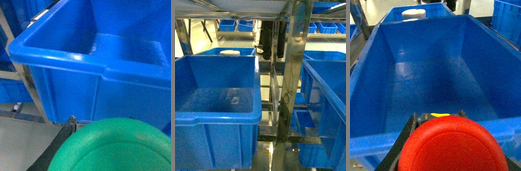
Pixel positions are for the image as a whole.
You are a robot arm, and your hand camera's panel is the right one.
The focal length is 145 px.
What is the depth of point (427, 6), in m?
0.898
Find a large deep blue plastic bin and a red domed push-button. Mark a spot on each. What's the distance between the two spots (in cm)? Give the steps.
Large deep blue plastic bin: pixel (353, 106), depth ~ 23.8 cm
Red domed push-button: pixel (453, 144), depth ~ 5.8 cm
Gap across the image ~ 12.8 cm
Depth gap = 23.8 - 5.8 = 18.0 cm
Distance = sqrt(gap across the image**2 + depth gap**2) = sqrt(12.8**2 + 18.0**2) = 22.1 cm
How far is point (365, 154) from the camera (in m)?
0.170
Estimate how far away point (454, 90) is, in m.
0.483
